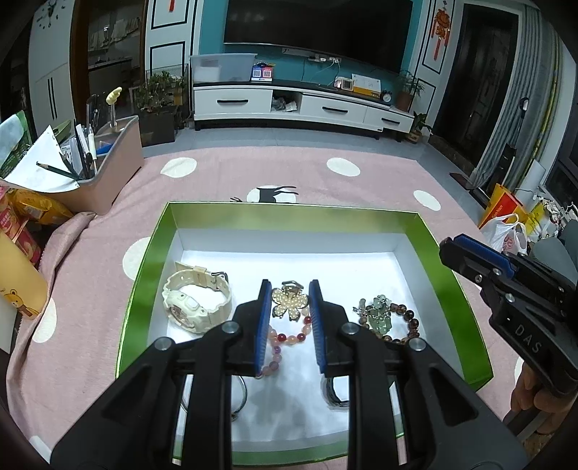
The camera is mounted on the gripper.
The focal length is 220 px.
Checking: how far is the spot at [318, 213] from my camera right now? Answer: From the lens, the spot at [318, 213] is about 21.7 centimeters away.
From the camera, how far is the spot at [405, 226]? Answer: Relative to the camera, the spot at [405, 226] sits at a depth of 24.4 centimeters.
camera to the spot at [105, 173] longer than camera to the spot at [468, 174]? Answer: no
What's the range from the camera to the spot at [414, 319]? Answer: The camera sees the spot at [414, 319] at a depth of 19.9 centimeters.
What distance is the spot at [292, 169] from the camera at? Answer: The distance between the lens and the spot at [292, 169] is 39.8 centimeters.
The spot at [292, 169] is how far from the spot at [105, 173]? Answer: The distance of the spot at [105, 173] from the spot at [292, 169] is about 32.5 centimeters.
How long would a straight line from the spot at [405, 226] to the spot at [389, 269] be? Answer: Straight-line distance, the spot at [405, 226] to the spot at [389, 269]: 5.7 centimeters.
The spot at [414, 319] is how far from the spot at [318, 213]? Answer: A straight line from the spot at [318, 213] to the spot at [414, 319] would be 15.6 centimeters long.
